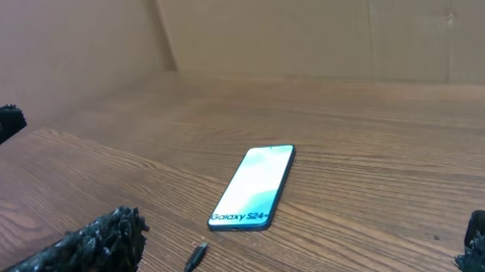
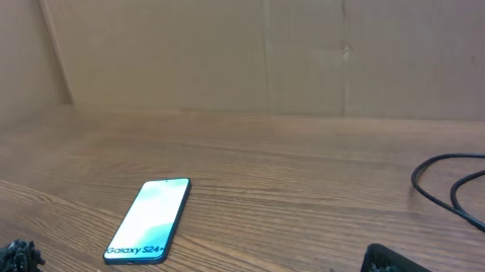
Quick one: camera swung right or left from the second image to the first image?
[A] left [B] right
[A]

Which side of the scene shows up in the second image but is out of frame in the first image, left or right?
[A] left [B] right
[B]

